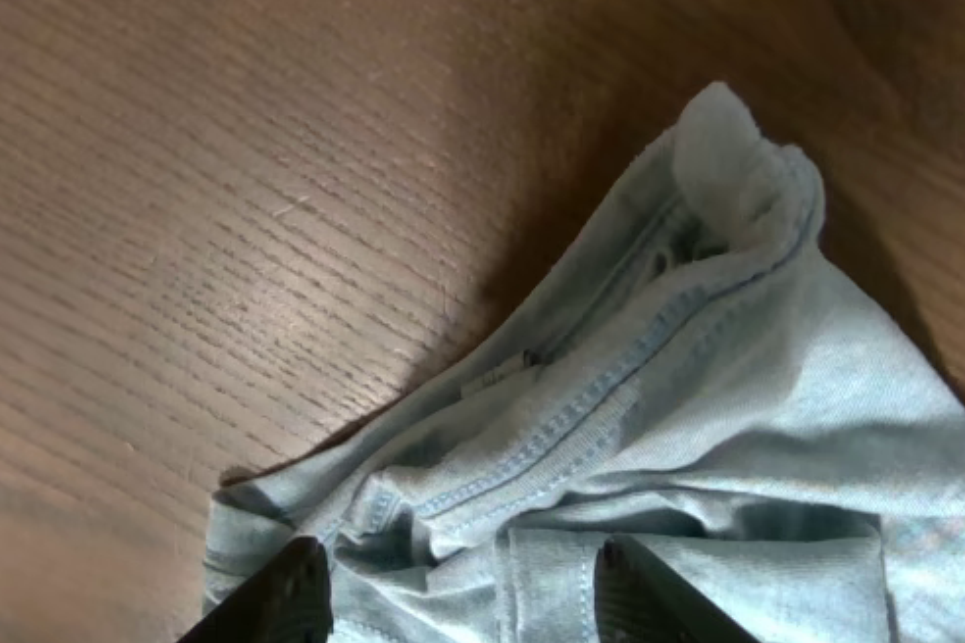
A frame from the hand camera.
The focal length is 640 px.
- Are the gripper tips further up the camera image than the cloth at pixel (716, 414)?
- No
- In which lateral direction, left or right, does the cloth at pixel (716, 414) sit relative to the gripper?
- Right
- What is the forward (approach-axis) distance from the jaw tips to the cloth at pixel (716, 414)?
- About 3.7 cm
